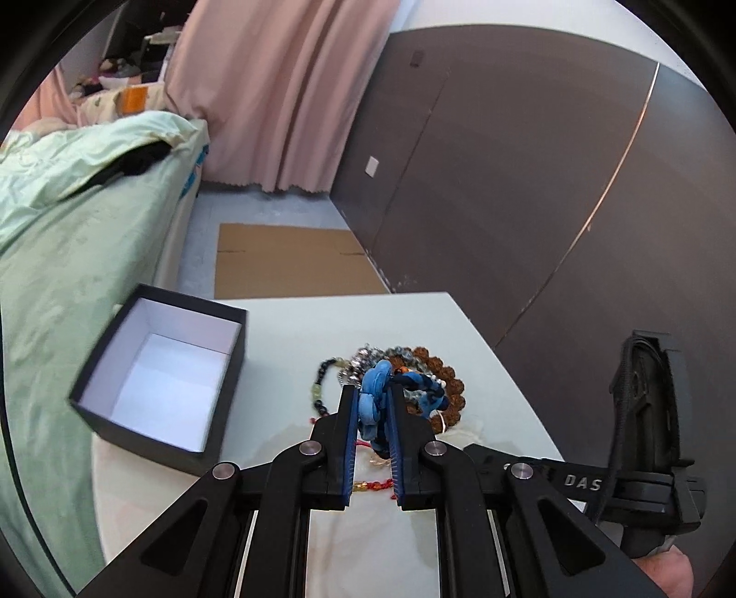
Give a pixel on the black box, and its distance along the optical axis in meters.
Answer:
(156,382), 0.175 meters

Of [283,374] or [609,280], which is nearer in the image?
[283,374]

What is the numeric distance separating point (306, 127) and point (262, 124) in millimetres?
229

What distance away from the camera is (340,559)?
0.448ft

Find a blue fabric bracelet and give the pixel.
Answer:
(375,400)

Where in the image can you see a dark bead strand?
[319,391]

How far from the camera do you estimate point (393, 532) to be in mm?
161

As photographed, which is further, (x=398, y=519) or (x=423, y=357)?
(x=423, y=357)

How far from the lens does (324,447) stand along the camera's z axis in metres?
0.077

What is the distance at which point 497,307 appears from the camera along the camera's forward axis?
2.327 feet

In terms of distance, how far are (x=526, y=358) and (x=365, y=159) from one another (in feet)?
3.850

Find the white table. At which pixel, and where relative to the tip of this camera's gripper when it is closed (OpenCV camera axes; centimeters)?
[322,322], offset (-4.9, -3.2, 15.8)

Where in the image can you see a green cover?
(69,230)

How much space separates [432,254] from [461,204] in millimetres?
201

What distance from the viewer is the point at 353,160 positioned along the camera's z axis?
137.0 centimetres

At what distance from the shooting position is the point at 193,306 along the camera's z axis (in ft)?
0.604

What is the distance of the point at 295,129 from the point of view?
1.179 m

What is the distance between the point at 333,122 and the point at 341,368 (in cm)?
146.7

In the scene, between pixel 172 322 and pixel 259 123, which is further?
pixel 259 123

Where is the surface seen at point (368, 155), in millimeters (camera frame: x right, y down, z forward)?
(-8, -808, 1230)

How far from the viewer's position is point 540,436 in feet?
0.856

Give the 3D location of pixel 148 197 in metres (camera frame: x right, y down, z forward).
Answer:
(-0.413, -0.229, 0.371)
